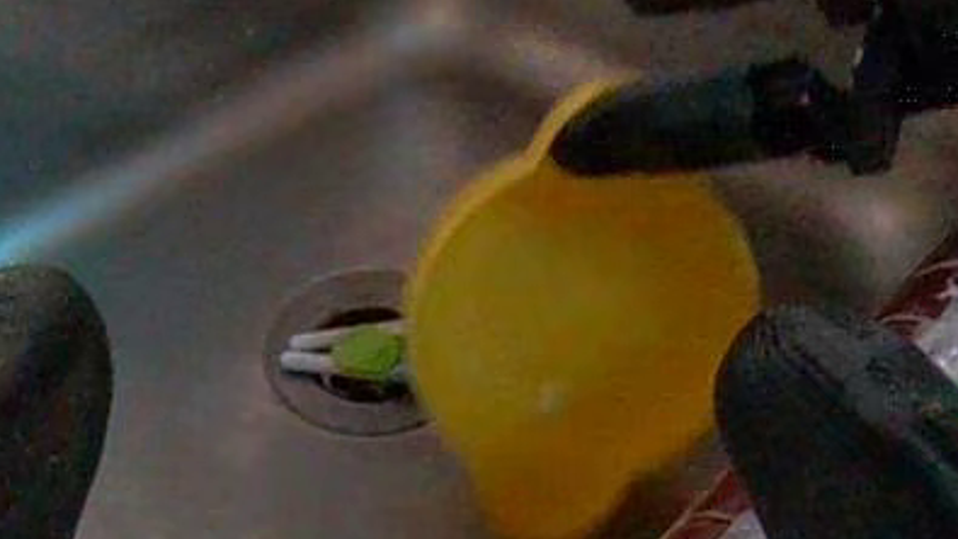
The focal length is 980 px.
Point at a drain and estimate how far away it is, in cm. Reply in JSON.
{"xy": [352, 297], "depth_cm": 40.8}
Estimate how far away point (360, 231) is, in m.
0.431
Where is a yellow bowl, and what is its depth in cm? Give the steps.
Location: (573, 307)
Edge pixels: (445, 437), (713, 195)
Size in the image = √((713 − 445)² + (437 − 195)²) = 361 px
True size ≈ 10.8 cm
Depth = focal length × true size ÷ size in the image = 980 × 10.8 ÷ 361 = 29.3 cm
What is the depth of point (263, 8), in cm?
45.0
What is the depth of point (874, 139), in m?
0.224
